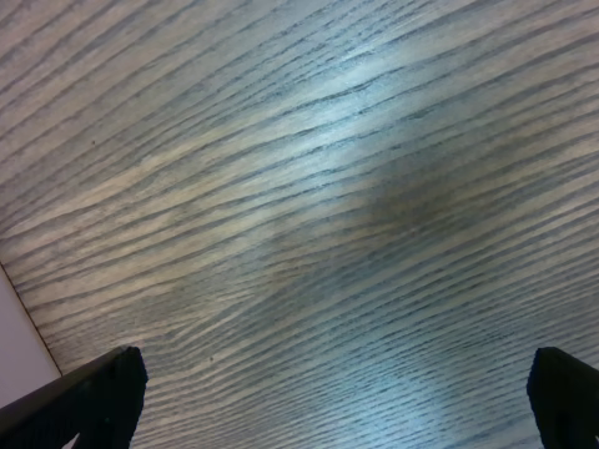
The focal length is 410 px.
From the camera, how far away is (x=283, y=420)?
0.607ft

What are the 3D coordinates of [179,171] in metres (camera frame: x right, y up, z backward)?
(-0.050, 0.022, -0.174)

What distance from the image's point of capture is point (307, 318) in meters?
0.17

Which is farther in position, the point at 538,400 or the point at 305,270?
the point at 305,270

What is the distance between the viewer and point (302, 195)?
0.542ft

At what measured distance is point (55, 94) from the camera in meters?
0.18

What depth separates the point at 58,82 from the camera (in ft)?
0.58

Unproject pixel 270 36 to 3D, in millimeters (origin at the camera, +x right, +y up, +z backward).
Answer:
(-11, 73, -157)

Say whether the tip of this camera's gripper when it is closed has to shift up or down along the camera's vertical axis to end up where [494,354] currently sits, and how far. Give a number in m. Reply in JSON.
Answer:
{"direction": "down", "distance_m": 0.019}

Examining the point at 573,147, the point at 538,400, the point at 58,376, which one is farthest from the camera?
the point at 58,376

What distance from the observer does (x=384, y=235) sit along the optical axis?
16.1 centimetres

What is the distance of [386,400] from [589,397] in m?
0.12

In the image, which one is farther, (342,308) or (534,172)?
(342,308)

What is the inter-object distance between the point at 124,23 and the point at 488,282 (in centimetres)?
18.0

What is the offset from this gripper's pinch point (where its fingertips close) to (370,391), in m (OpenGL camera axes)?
(0.024, -0.038, -0.080)

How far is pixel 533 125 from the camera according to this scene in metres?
0.14

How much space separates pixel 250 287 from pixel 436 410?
9.6 centimetres

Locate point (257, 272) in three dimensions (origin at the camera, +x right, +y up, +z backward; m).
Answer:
(-0.017, -0.020, -0.175)

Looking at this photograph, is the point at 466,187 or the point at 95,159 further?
the point at 95,159

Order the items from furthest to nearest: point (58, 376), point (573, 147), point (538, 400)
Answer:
point (58, 376)
point (573, 147)
point (538, 400)

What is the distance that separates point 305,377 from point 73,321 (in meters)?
0.11

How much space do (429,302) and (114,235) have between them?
14.0 cm

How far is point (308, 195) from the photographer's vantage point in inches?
6.49

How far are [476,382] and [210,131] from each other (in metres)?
0.15

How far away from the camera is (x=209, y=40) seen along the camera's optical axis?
0.532ft

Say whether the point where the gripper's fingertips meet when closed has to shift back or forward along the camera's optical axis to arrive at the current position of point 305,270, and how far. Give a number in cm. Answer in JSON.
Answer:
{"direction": "forward", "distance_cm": 7.6}

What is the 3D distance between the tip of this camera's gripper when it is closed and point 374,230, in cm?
7.8
